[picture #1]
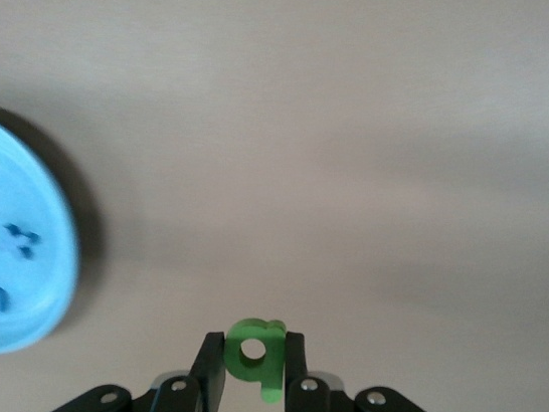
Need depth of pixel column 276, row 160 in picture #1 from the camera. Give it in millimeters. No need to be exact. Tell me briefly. 271 mm or so.
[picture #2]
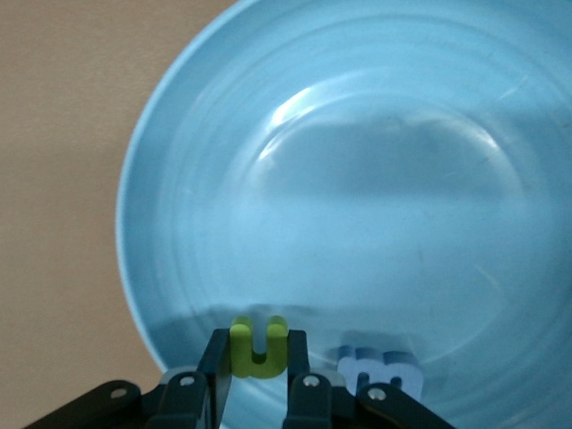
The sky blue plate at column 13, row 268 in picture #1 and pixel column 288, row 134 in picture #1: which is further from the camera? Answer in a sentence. The sky blue plate at column 13, row 268 in picture #1 lies farther out.
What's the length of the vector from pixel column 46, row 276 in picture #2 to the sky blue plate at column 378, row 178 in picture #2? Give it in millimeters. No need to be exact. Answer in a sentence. I'd say 164 mm.
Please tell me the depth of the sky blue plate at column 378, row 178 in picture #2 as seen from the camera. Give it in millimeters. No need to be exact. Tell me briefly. Estimated at 150 mm.
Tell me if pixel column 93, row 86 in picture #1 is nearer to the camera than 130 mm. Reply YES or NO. NO.
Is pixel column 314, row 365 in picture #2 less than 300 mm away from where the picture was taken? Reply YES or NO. YES.
